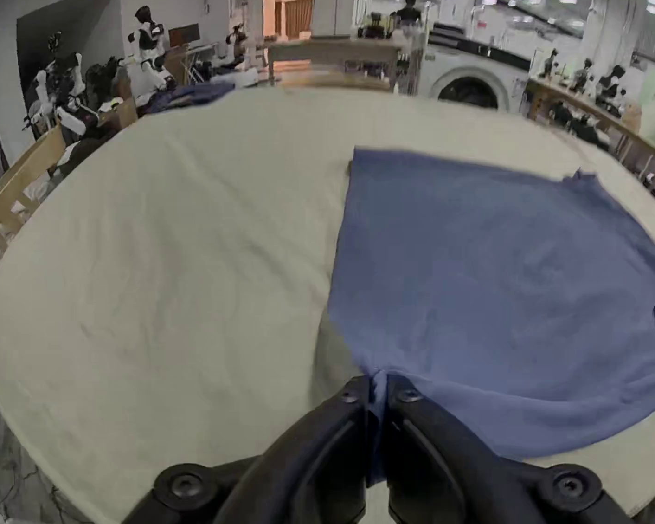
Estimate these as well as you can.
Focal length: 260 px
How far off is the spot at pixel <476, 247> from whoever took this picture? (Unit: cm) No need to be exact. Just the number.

27

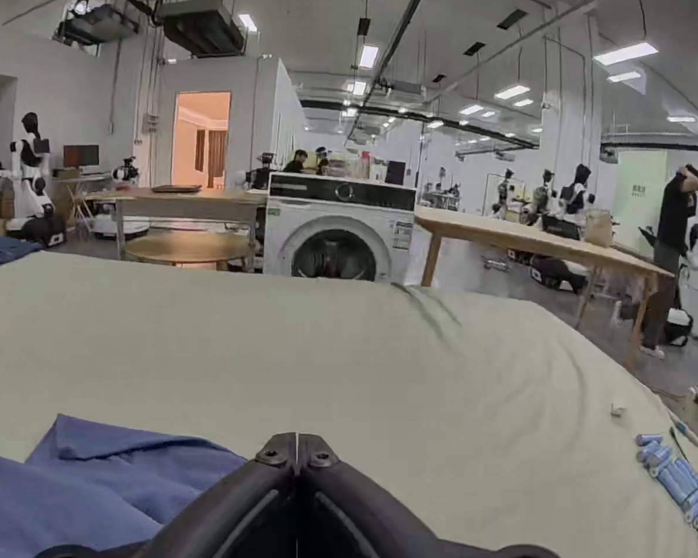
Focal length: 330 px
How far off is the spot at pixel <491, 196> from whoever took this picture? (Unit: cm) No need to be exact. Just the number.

666

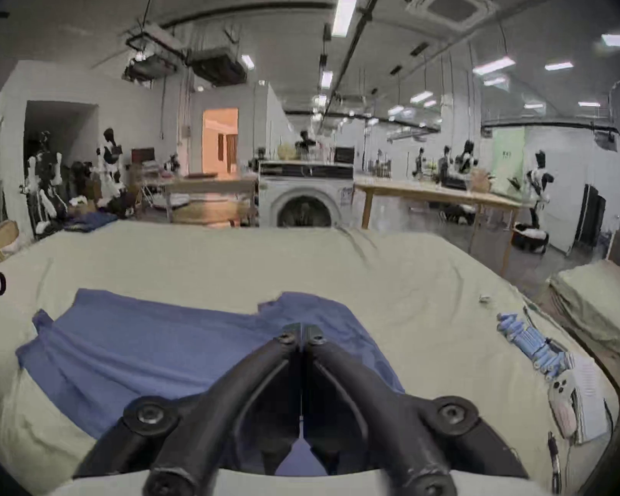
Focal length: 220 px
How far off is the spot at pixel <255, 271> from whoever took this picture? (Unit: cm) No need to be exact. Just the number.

56

